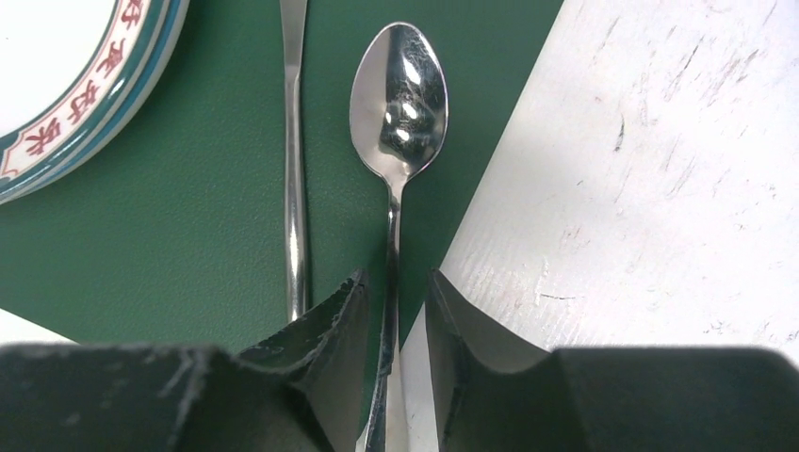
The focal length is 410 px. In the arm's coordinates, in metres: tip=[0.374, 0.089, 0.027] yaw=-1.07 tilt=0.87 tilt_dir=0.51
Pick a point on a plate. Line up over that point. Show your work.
Plate: at (89, 56)
Spot straight below the gripper: (397, 274)
Gap right in the picture ≈ -0.116 m
Gap up in the picture ≈ 0.083 m
Picture right, in the arm's axes = (cos(yaw), sin(yaw)) = (cos(-1.07), sin(-1.07)) = (0.480, -0.877)
Picture up, in the arm's axes = (-sin(yaw), cos(yaw)) = (0.877, 0.480)
Move = gap right × picture right + gap up × picture up = -0.116 × (0.480, -0.877) + 0.083 × (0.877, 0.480) = (0.017, 0.142) m
Goal = tip + move = (0.374, 0.089) + (0.017, 0.142) = (0.391, 0.231) m
Distance to move = √(0.017² + 0.142²) = 0.143 m
Lined up before the move (within 0.02 m)? 0.143 ≥ 0.02, so no
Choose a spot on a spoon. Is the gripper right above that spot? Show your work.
Spoon: at (398, 101)
Spot straight below the gripper: (397, 274)
Gap right in the picture ≈ 0.000 m
Gap up in the picture ≈ 0.065 m
Picture right, in the arm's axes = (cos(yaw), sin(yaw)) = (cos(-1.07), sin(-1.07)) = (0.480, -0.877)
Picture up, in the arm's axes = (-sin(yaw), cos(yaw)) = (0.877, 0.480)
Move = gap right × picture right + gap up × picture up = 0.000 × (0.480, -0.877) + 0.065 × (0.877, 0.480) = (0.057, 0.031) m
Goal = tip + move = (0.374, 0.089) + (0.057, 0.031) = (0.431, 0.120) m
Distance to move = √(0.057² + 0.031²) = 0.065 m
Lined up (within 0.02 m)? 0.065 ≥ 0.02, so no
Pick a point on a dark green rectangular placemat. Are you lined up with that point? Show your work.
Dark green rectangular placemat: at (142, 244)
Spot straight below the gripper: (397, 274)
Gap right in the picture ≈ -0.103 m
Gap up in the picture ≈ 0.012 m
Picture right, in the arm's axes = (cos(yaw), sin(yaw)) = (cos(-1.07), sin(-1.07)) = (0.480, -0.877)
Picture up, in the arm's axes = (-sin(yaw), cos(yaw)) = (0.877, 0.480)
Move = gap right × picture right + gap up × picture up = -0.103 × (0.480, -0.877) + 0.012 × (0.877, 0.480) = (-0.039, 0.096) m
Goal = tip + move = (0.374, 0.089) + (-0.039, 0.096) = (0.335, 0.185) m
Distance to move = √((-0.039)² + 0.096²) = 0.104 m
Lined up (within 0.02 m)? 0.104 ≥ 0.02, so no
